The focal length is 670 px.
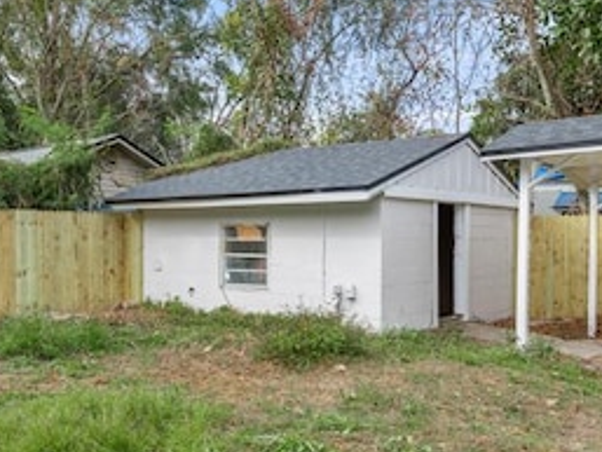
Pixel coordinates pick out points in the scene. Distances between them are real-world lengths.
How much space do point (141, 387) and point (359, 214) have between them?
4551 mm

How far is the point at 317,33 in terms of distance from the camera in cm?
1861

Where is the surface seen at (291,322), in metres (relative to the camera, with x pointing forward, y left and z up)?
(8.08, 0.14, -1.16)

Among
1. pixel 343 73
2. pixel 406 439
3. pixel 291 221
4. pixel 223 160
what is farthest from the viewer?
pixel 343 73

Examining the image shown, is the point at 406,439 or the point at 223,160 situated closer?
the point at 406,439

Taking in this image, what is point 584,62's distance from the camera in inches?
475

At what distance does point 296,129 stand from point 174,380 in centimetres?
1393

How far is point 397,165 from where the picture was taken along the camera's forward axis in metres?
9.09

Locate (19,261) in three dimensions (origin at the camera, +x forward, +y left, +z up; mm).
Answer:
(9938, 4324, -539)

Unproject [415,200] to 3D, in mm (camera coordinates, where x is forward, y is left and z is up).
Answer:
(9364, -1528, 345)

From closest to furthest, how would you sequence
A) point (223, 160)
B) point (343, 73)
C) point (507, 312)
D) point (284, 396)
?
1. point (284, 396)
2. point (507, 312)
3. point (223, 160)
4. point (343, 73)

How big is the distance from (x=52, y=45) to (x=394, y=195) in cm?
1519

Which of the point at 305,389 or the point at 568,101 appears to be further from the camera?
the point at 568,101

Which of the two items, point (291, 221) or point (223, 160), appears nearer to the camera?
point (291, 221)

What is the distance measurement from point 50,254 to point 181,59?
13.8m

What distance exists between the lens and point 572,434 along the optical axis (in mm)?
4738

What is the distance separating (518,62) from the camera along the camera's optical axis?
549 inches

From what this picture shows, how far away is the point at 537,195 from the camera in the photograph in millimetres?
18967

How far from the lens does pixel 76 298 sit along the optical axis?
10.7 meters

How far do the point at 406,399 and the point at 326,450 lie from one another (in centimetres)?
149

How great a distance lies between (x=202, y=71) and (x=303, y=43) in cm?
563

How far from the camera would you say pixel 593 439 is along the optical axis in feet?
15.3

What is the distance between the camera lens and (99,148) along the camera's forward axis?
1448 centimetres
